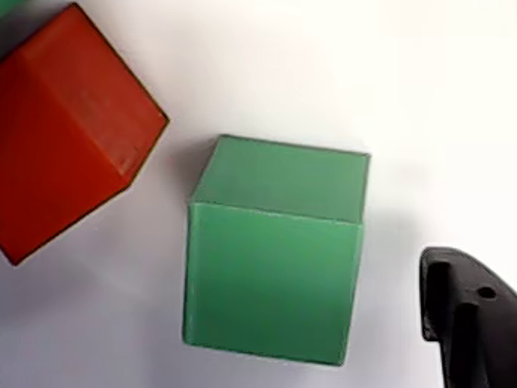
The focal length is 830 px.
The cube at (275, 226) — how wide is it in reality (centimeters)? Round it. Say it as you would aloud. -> Two centimetres.
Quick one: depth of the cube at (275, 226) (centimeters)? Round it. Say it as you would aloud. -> Ten centimetres.
